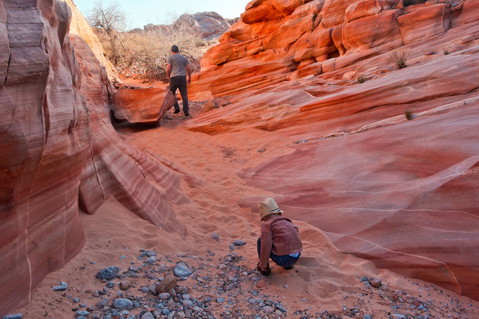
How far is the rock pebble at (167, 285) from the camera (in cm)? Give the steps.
Opposite edges: (156, 290), (176, 278)
Actual size: about 16.9 cm
Size in the image = sqrt((176 - 156)^2 + (290 - 278)^2) = 23 px
Focal length: about 320 px
Depth = focal length * actual size / size in the image = 320 * 16.9 / 23 = 235.1 cm
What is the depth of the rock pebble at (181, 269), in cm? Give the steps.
Opposite edges: (173, 270), (192, 270)
Actual size: about 16.0 cm
Size in the image = 192 - 173 = 19 px
Depth = focal length * actual size / size in the image = 320 * 16.0 / 19 = 269.5 cm
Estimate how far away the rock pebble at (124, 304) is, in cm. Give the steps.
Opposite edges: (112, 303), (133, 304)
Actual size: about 13.3 cm
Size in the image = sqrt((133 - 112)^2 + (304 - 303)^2) = 21 px
Depth = focal length * actual size / size in the image = 320 * 13.3 / 21 = 202.7 cm
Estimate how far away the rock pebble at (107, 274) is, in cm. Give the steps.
Opposite edges: (97, 278), (119, 268)
Actual size: about 17.5 cm
Size in the image = sqrt((119 - 97)^2 + (278 - 268)^2) = 24 px
Depth = focal length * actual size / size in the image = 320 * 17.5 / 24 = 233.3 cm
